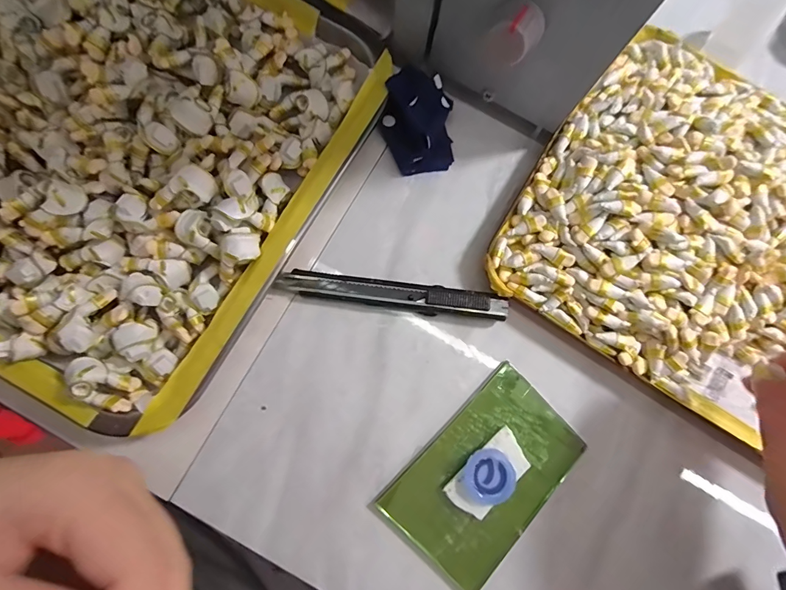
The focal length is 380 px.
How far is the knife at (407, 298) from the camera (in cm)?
22.1
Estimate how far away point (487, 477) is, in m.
0.20
